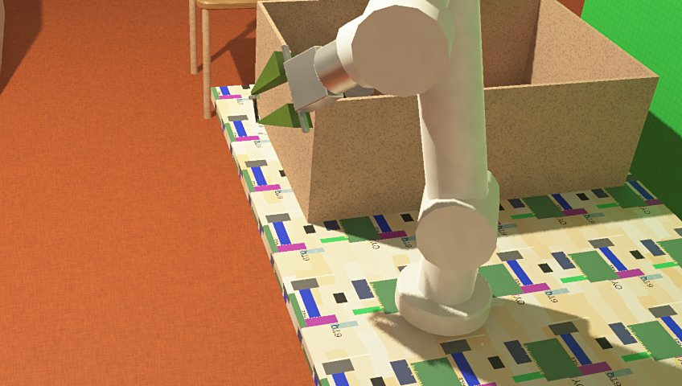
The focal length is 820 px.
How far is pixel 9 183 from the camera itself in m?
2.622

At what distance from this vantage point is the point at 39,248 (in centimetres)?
236.9

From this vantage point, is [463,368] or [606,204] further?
[606,204]

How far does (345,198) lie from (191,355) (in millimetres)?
935

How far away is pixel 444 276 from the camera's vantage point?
1.105 m

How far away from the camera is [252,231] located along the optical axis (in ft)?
8.256

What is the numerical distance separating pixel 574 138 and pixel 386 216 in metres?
0.351

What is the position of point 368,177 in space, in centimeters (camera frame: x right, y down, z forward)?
(4.4, -2.5, 130.6)

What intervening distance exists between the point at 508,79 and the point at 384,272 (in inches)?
28.28

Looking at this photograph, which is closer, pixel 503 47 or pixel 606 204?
pixel 606 204

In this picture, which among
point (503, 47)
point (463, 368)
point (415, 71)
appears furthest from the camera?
point (503, 47)

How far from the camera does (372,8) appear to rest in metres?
0.857

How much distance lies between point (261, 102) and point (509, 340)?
689 millimetres

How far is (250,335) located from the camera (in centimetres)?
214.2

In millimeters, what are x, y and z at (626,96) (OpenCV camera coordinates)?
(479, -163, 1374)

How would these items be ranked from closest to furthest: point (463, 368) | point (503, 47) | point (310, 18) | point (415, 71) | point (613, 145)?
1. point (415, 71)
2. point (463, 368)
3. point (613, 145)
4. point (310, 18)
5. point (503, 47)

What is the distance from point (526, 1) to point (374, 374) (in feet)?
3.092

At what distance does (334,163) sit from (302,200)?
0.102 metres

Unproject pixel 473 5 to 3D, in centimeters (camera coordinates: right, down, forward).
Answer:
(14.8, -21.0, 91.6)

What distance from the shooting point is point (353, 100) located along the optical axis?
121.7cm

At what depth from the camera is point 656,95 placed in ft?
5.431

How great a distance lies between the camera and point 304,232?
1300mm

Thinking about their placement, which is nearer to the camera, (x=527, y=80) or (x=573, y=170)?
(x=573, y=170)
